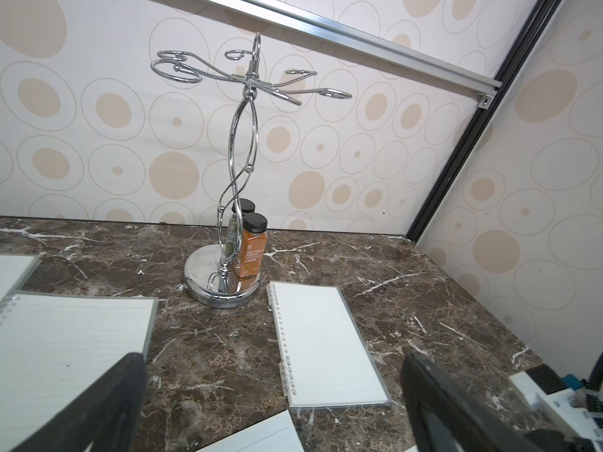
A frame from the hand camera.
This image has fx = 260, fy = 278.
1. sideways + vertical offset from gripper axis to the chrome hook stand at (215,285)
9.8 centimetres to the left / 20.3 centimetres down.
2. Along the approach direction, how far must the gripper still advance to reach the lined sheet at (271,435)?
10.1 centimetres.
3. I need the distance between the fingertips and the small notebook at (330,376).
33.4 centimetres.
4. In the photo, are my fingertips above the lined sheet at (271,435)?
Yes.
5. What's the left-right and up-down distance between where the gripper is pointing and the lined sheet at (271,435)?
0.1 centimetres to the left / 25.8 centimetres down.
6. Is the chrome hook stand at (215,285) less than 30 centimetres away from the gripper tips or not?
No.
